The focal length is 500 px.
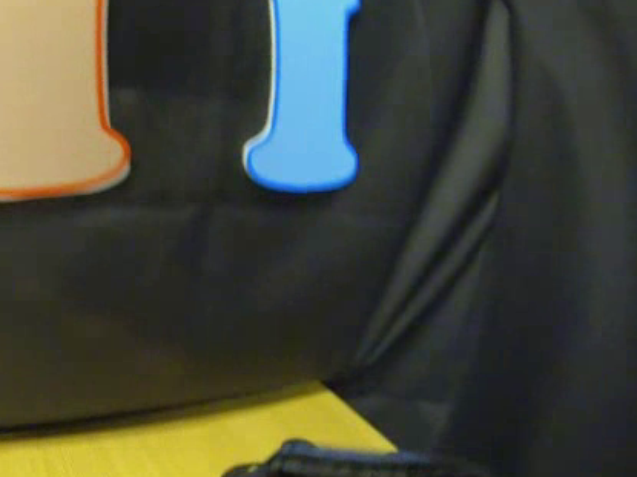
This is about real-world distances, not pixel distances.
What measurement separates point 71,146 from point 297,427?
0.548m

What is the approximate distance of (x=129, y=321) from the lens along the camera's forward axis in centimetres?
39.4

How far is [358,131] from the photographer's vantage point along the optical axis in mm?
515

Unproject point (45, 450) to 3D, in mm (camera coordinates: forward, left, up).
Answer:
(444, 294, -276)

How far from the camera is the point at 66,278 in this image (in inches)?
13.30

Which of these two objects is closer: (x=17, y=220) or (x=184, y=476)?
(x=17, y=220)

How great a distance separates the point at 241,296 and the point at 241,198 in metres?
0.112

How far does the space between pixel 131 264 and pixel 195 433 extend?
33.3 cm

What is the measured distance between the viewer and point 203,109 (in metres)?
0.371

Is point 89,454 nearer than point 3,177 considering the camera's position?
No

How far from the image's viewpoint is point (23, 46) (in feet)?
0.827

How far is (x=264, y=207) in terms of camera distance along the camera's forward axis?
17.86 inches

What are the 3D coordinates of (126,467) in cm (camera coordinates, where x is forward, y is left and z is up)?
(47.6, 20.2, -29.9)

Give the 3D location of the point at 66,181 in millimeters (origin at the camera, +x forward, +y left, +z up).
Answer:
(307, 169, 49)

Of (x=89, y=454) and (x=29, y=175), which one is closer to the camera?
(x=29, y=175)

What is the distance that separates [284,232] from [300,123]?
119 millimetres

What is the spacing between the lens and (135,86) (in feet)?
1.062

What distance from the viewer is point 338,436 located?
0.683 metres

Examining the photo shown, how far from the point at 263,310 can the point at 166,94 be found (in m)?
0.263

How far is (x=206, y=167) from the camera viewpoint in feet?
1.288

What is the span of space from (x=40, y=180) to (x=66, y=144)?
0.110 feet
